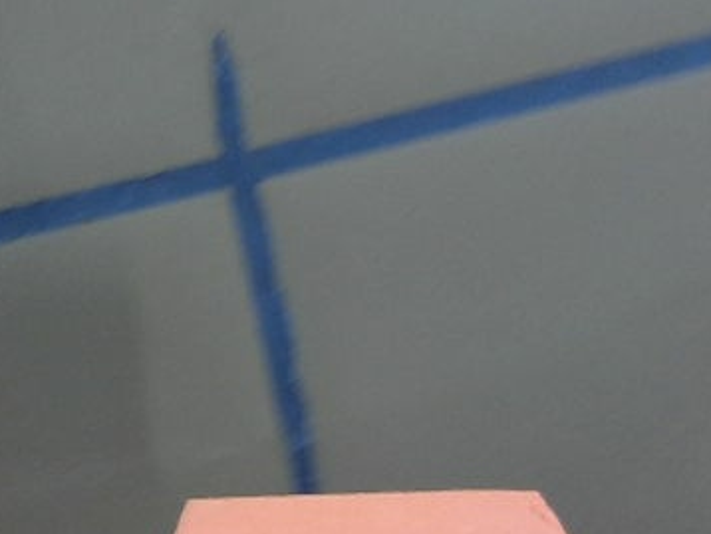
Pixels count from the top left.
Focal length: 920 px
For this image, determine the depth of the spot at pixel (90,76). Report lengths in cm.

27.6

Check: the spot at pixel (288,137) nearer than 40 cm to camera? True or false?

True

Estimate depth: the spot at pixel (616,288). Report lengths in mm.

287

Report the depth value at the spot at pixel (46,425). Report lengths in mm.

272

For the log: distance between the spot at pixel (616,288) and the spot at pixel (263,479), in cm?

12.2

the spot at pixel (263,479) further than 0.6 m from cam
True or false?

False

